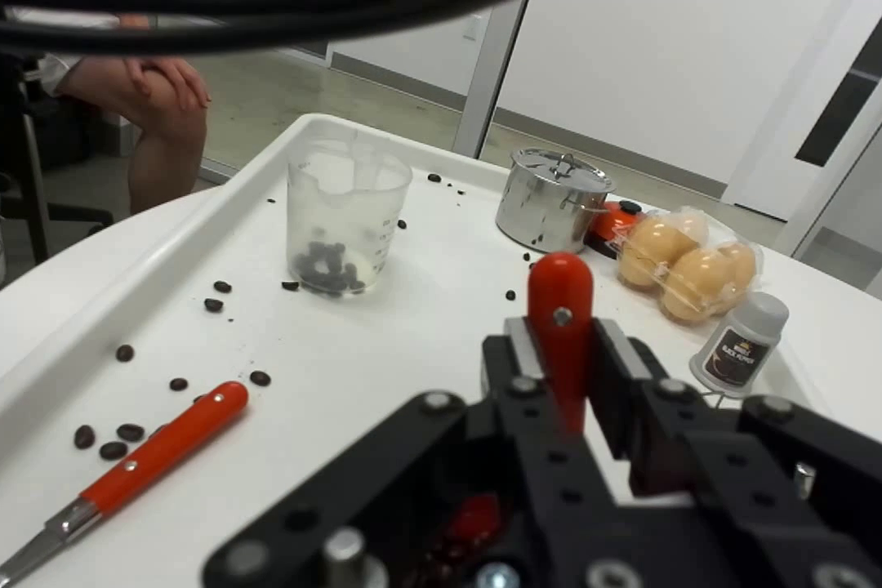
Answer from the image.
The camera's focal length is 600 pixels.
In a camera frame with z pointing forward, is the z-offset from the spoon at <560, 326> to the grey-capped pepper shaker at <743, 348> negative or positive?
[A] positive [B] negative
[A] positive
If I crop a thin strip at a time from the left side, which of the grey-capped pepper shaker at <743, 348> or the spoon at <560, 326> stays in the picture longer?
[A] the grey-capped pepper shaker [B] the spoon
[A] the grey-capped pepper shaker
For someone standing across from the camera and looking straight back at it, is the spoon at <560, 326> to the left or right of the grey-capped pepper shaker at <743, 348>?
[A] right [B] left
[A] right
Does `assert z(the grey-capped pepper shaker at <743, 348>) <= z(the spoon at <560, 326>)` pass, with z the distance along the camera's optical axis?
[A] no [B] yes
[A] no
